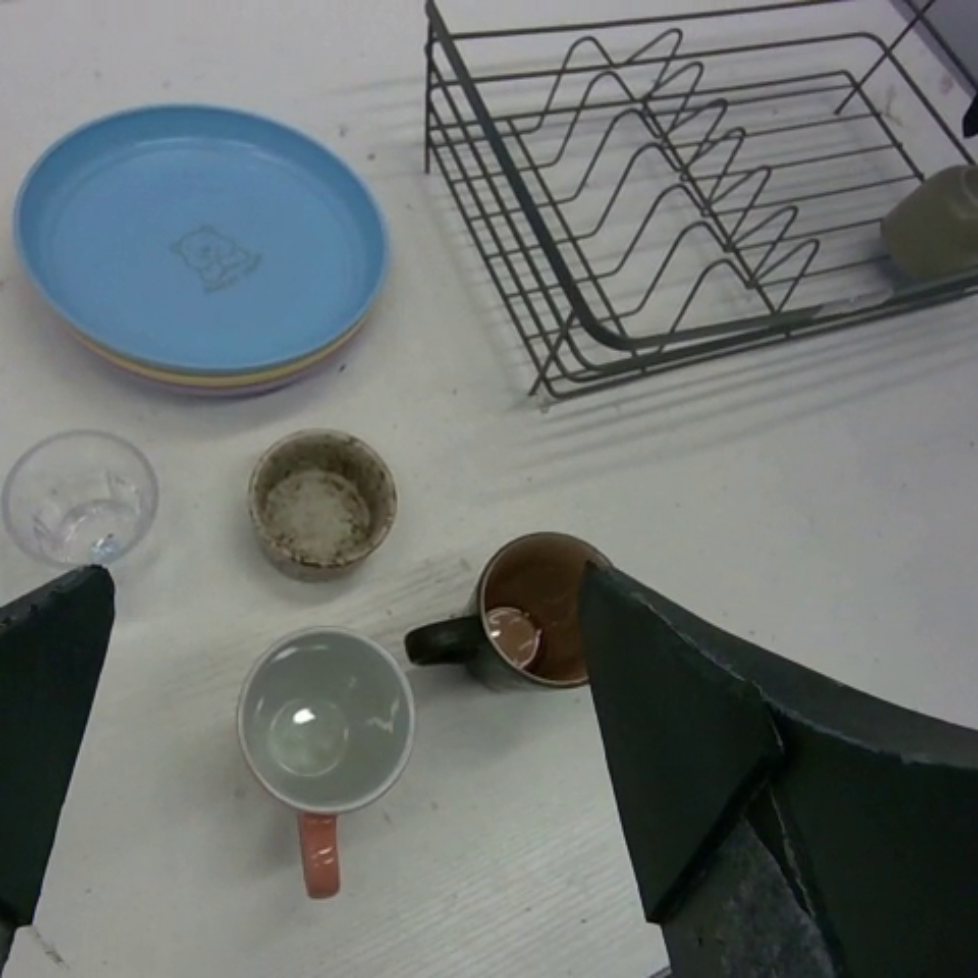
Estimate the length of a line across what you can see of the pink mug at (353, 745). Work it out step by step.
Physical span ≈ 6.1 cm
Opposite edges: (264, 788), (415, 716)
Span in pixels = √((415 - 264)² + (788 - 716)²) = 167 px
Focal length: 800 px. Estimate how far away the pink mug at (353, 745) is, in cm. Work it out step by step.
Distance = focal length × physical span / span in pixels = 800 × 6.1 / 167 = 29.2 cm
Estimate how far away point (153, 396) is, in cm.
43.2
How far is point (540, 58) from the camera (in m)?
0.589
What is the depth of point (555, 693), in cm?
40.5
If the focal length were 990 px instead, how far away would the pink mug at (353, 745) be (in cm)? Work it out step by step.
Distance = focal length × physical span / span in pixels = 990 × 6.1 / 167 = 36.2 cm
